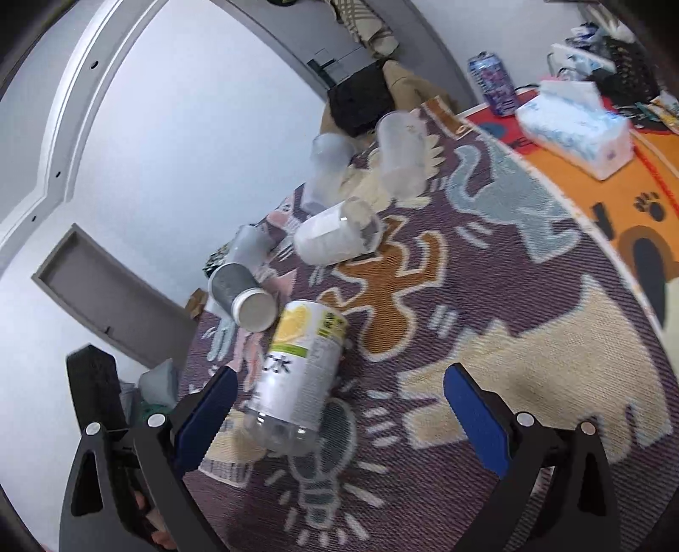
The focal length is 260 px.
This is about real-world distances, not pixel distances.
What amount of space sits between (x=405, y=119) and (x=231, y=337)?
465mm

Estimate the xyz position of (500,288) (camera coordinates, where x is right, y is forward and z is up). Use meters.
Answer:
(0.127, 0.177, 0.002)

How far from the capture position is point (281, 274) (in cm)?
43.7

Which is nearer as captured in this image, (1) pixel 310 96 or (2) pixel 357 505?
(2) pixel 357 505

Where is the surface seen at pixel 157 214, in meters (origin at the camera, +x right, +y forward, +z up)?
(-1.603, 1.814, 0.675)

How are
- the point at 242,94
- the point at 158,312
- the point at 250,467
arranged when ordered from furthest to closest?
the point at 158,312 → the point at 242,94 → the point at 250,467

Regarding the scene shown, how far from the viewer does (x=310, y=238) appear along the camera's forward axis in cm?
30.7

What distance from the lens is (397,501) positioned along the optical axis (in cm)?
13.4

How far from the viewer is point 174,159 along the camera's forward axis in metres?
1.50

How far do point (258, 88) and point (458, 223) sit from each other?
168.8 cm

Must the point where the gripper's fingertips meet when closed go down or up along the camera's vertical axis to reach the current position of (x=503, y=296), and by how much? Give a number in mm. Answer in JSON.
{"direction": "up", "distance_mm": 32}

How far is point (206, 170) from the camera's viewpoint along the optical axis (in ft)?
5.29

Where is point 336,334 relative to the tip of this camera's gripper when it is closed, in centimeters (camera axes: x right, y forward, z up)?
(-0.4, 9.4, -0.1)

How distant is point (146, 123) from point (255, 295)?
204.5 cm

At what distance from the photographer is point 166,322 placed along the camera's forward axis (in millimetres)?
2360

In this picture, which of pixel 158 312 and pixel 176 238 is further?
pixel 158 312

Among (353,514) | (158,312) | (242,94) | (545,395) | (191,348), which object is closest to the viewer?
(545,395)

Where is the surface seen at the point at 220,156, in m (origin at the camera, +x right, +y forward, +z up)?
(-0.853, 1.552, 0.964)

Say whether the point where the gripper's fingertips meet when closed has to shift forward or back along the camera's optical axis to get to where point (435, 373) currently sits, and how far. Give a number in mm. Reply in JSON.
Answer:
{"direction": "forward", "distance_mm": 47}

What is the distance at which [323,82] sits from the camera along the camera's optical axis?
1224 mm

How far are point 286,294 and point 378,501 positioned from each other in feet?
1.00

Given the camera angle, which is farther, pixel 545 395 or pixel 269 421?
pixel 269 421

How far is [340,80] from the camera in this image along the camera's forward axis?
122.0 centimetres

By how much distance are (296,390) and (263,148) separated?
70.17 inches

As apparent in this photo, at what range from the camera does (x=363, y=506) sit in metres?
0.14

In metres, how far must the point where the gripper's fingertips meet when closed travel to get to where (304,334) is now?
0.09

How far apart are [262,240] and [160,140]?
5.894ft
